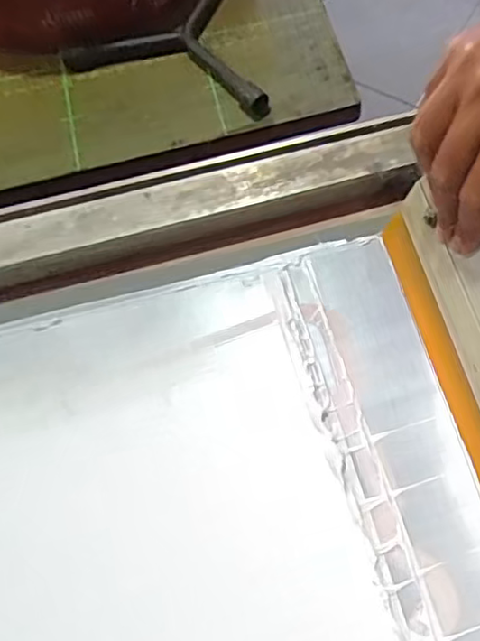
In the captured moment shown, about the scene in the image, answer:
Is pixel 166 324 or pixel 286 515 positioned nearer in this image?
pixel 286 515

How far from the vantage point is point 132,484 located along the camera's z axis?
1.214 feet

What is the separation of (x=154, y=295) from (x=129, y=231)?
41mm

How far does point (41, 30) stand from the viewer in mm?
497

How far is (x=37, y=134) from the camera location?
477mm

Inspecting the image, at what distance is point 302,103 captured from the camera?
457mm

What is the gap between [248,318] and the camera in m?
0.395

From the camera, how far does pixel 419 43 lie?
1693 millimetres

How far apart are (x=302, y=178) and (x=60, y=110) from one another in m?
0.191

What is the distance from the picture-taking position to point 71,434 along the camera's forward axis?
386mm

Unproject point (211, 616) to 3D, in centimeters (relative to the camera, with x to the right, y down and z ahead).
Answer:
(-1.0, 14.9, 33.5)

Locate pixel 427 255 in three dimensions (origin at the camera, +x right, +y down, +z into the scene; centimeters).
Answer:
(10.9, -3.7, 35.4)

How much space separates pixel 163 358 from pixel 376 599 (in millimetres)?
179

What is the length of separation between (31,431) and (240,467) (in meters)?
0.120

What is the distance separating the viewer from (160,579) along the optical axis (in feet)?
1.146

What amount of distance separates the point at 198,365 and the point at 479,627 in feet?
0.679

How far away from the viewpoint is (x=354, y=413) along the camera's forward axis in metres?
0.360

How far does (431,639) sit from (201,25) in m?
0.446

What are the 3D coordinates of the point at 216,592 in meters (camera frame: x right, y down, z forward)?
(-0.008, 0.139, 0.339)
